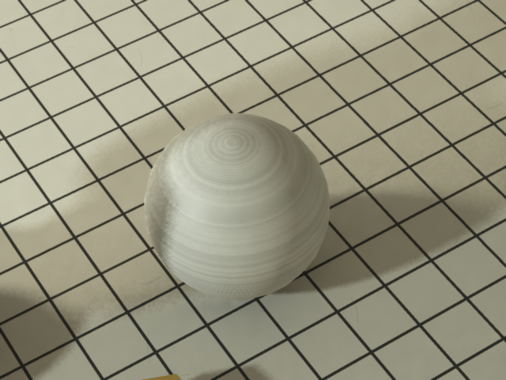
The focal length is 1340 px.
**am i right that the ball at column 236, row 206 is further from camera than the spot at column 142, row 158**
no

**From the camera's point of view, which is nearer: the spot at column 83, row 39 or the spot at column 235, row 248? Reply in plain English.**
The spot at column 235, row 248 is closest.

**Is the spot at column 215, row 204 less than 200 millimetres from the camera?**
no

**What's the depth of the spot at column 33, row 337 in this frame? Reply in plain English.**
I'd say 487 millimetres.

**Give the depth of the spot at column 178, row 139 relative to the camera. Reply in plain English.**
It's 469 millimetres away.

